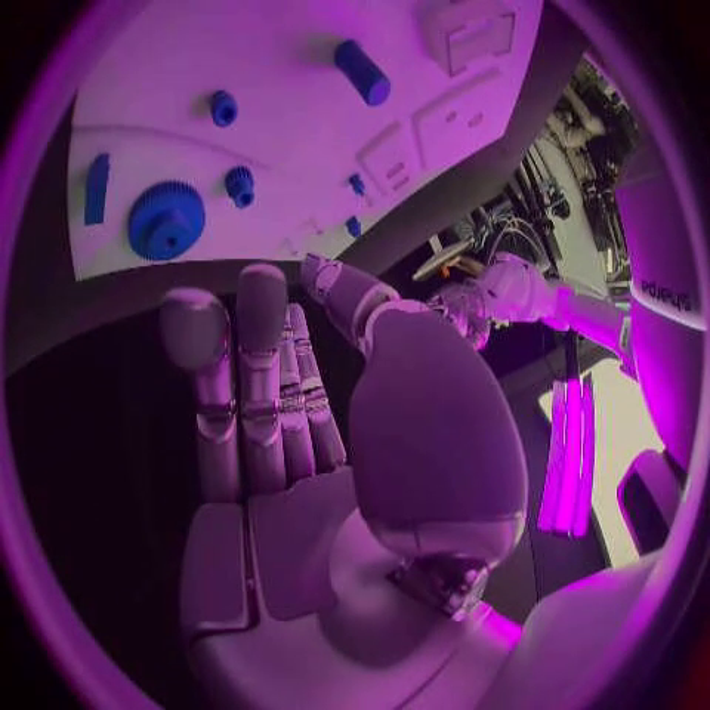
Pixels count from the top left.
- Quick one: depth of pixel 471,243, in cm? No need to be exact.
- 134 cm.
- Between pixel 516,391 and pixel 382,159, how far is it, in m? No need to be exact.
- ~2.78 m
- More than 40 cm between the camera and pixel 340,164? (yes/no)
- No.
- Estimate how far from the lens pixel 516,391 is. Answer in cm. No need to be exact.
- Maybe 196 cm.
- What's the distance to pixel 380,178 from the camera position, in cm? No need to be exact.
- Its depth is about 21 cm.
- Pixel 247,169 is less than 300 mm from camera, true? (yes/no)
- Yes.
